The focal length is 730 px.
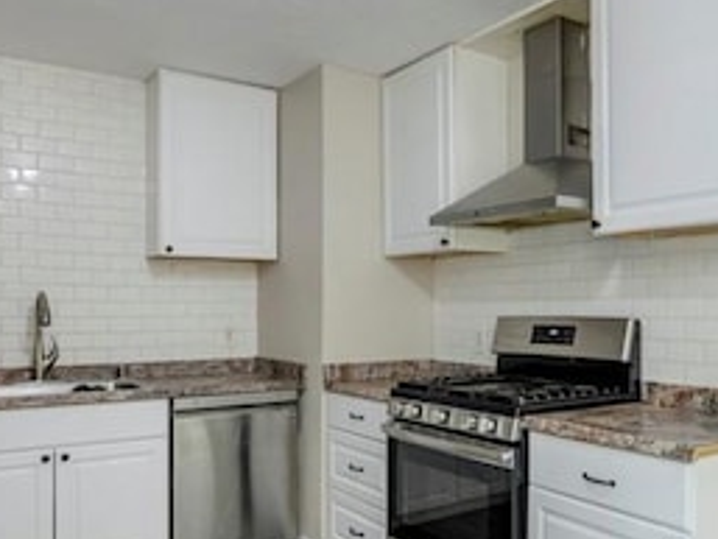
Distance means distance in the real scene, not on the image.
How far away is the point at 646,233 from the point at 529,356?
0.91 metres

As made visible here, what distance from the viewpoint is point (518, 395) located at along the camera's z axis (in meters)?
2.54

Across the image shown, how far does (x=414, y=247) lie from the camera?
11.6ft

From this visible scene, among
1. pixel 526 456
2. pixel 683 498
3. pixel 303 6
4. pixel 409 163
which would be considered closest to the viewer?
pixel 683 498

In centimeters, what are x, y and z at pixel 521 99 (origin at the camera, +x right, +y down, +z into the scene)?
(79, -80, 343)

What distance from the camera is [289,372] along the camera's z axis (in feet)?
12.9

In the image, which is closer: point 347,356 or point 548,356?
point 548,356

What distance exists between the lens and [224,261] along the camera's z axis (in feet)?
13.8

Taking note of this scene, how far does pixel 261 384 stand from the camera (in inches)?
146

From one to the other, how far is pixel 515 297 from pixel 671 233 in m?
1.03

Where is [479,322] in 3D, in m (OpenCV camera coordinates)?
(0.63, 0.27, 3.63)

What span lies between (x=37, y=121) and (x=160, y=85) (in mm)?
607

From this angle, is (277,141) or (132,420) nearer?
(132,420)

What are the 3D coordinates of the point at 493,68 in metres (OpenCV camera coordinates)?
(0.65, -0.94, 3.42)

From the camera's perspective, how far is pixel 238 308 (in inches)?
168

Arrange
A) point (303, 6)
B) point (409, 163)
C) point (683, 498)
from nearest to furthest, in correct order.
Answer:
point (683, 498) < point (303, 6) < point (409, 163)

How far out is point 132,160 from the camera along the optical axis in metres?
4.05

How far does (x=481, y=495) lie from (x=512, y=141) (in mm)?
1707

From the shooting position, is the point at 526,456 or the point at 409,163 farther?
the point at 409,163

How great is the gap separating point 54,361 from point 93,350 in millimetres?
204

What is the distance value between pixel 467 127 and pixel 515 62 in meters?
0.42

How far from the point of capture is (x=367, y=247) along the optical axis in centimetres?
376

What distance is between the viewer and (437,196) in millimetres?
3391
